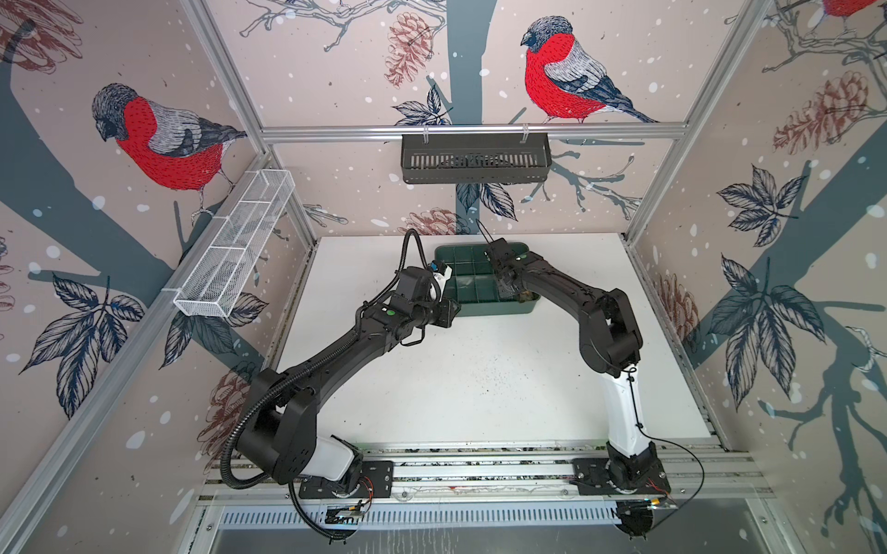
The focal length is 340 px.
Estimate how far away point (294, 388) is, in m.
0.45
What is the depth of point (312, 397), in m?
0.43
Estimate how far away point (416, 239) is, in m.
0.73
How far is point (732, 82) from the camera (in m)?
0.82
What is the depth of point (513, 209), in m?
1.19
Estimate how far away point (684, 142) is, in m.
0.96
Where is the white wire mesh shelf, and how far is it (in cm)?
(211, 288), 70.6 cm
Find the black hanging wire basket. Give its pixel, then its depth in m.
(431, 162), 1.068 m
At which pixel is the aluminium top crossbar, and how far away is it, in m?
(513, 132), 0.922 m
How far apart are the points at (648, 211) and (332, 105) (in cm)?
105.8
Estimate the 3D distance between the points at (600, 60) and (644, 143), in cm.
29.4
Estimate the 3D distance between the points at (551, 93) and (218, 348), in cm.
105.7
